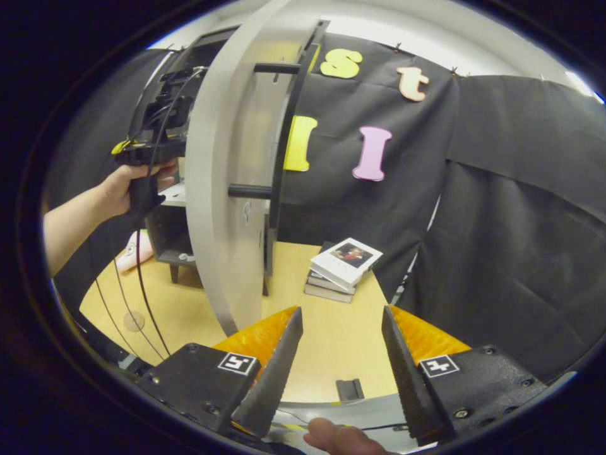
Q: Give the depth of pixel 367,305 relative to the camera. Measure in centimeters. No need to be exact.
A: It's roughly 59 centimeters from the lens.
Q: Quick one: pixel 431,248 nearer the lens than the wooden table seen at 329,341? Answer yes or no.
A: No.
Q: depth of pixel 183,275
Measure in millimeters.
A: Close to 595 millimeters.
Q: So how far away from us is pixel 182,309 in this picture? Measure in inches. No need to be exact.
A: 18 inches.
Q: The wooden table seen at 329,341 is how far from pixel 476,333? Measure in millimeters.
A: About 789 millimeters, straight-line.
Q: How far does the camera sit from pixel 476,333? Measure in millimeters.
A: 573 millimeters or so.
